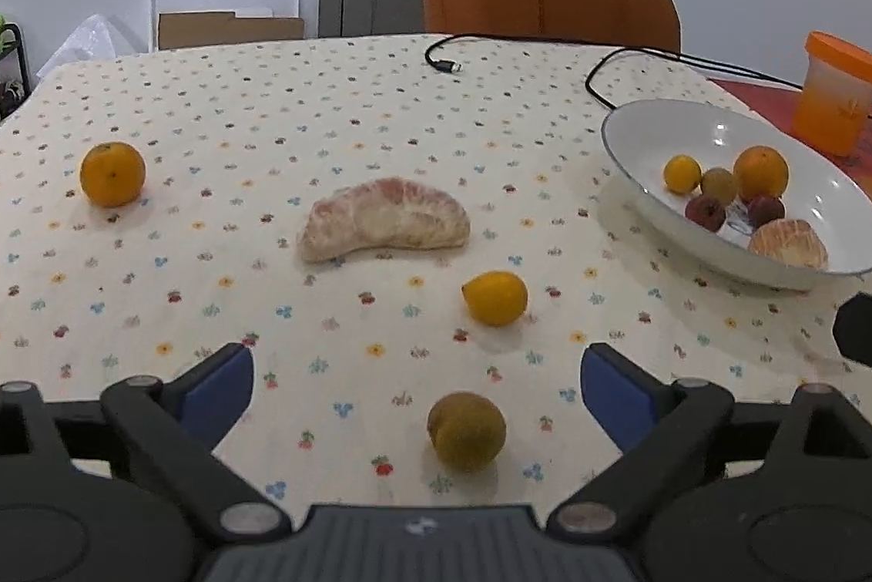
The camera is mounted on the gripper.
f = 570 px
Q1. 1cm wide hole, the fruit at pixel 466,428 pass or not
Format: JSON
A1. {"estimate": false}

